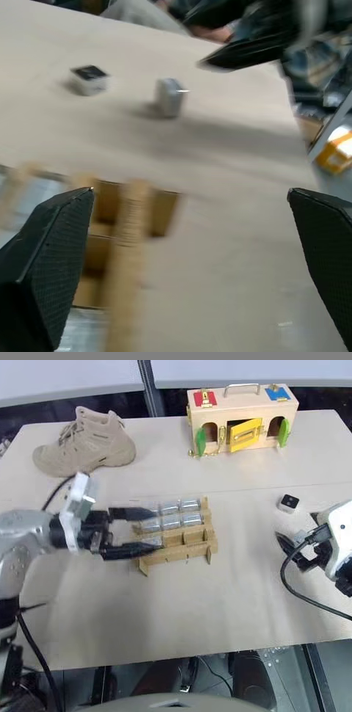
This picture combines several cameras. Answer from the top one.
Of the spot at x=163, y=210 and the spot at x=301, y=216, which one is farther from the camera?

the spot at x=163, y=210

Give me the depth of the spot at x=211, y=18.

about 0.293 m

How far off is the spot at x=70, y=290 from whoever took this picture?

about 0.079 m

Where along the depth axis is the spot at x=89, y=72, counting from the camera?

about 0.402 m

